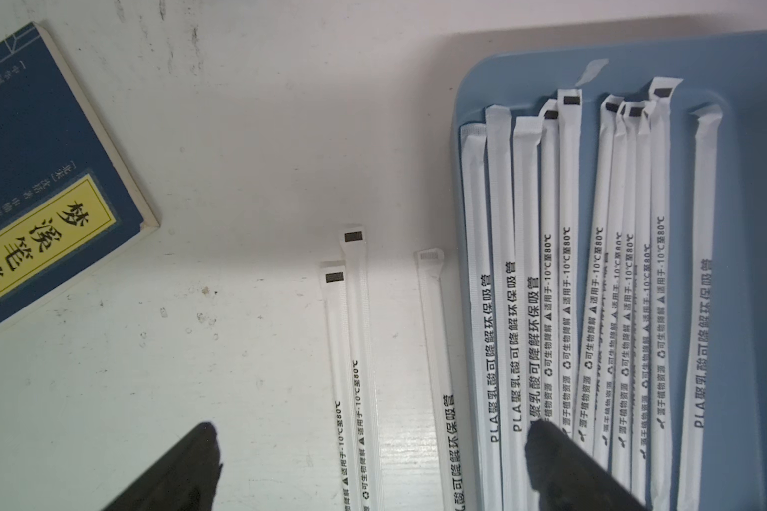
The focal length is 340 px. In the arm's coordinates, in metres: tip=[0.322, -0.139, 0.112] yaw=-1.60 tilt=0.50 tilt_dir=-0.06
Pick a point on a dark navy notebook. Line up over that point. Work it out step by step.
Dark navy notebook: at (13, 188)
Spot straight below the gripper: (379, 346)
Gap right in the picture ≈ -0.207 m
Gap up in the picture ≈ 0.086 m
Picture right, in the arm's axes = (cos(yaw), sin(yaw)) = (cos(-1.60), sin(-1.60)) = (-0.029, -1.000)
Picture up, in the arm's axes = (-sin(yaw), cos(yaw)) = (1.000, -0.029)
Move = gap right · picture right + gap up · picture up = -0.207 · (-0.029, -1.000) + 0.086 · (1.000, -0.029) = (0.092, 0.205) m
New position = tip + move = (0.322, -0.139) + (0.092, 0.205) = (0.414, 0.066) m
Length of the move = √(0.092² + 0.205²) = 0.225 m
Lined up before moving (within 0.02 m)? 0.225 ≥ 0.02, so no
